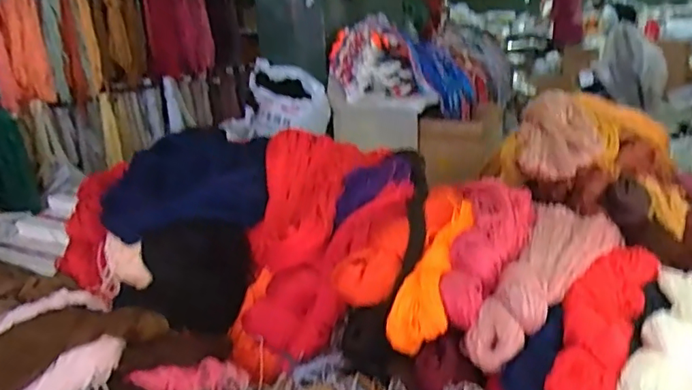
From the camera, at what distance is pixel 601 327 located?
588mm

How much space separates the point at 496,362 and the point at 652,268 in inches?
11.62

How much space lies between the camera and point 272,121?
2.632 meters

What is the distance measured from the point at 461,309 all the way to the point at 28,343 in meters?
0.501

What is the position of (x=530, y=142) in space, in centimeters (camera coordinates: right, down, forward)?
(32.9, -9.3, 97.4)

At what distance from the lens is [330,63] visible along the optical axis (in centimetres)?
267.0

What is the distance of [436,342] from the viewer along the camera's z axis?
2.071ft

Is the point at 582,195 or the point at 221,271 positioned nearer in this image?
the point at 221,271

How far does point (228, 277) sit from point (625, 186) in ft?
2.263

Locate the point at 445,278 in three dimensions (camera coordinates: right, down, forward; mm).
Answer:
(120, 101, 659)

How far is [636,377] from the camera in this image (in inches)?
21.56

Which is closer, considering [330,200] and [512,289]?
[512,289]

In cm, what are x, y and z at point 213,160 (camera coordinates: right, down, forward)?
(-23.6, -6.1, 97.0)

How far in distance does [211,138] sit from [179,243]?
0.242 m

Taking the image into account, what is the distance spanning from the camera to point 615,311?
2.067 ft

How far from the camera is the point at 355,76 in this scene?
8.334 ft

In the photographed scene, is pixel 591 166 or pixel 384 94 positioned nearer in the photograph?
pixel 591 166

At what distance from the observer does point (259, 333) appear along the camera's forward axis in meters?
0.773

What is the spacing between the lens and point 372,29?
2.520 metres

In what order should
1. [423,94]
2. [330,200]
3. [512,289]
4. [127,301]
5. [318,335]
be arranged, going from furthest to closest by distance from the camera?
[423,94]
[127,301]
[330,200]
[318,335]
[512,289]

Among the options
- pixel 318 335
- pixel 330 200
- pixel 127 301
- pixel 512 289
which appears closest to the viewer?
pixel 512 289

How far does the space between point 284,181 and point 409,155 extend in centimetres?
22.4

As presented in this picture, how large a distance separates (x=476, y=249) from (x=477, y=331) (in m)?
0.100
